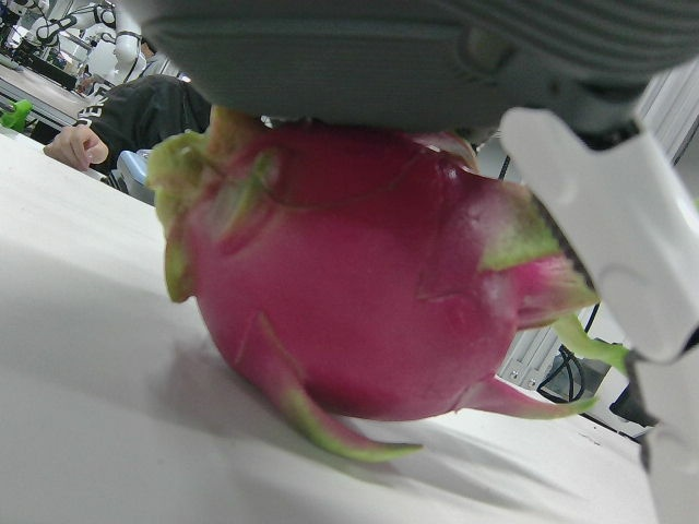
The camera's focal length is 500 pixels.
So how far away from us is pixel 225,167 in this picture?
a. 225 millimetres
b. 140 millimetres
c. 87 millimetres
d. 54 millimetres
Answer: b
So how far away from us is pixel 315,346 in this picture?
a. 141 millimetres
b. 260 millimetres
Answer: a
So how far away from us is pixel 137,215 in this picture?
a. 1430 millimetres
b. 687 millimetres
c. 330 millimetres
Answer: c
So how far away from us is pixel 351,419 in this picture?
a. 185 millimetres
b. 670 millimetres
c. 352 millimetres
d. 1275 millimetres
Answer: a
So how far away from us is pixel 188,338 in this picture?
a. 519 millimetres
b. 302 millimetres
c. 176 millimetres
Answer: c
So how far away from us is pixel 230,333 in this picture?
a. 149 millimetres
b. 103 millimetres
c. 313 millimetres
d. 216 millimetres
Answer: a
